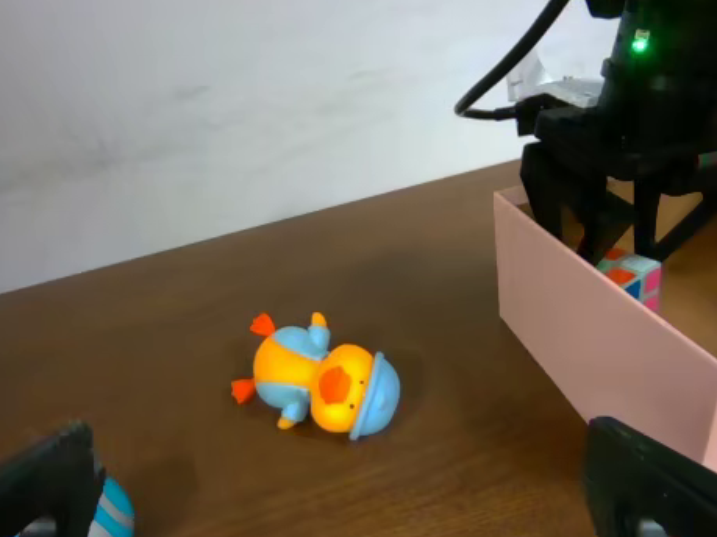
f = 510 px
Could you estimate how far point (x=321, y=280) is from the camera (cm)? Its depth is about 48.3 cm.
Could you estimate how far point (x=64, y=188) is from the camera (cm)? Its depth is about 55.2 cm.
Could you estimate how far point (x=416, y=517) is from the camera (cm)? Its depth is about 26.1 cm.
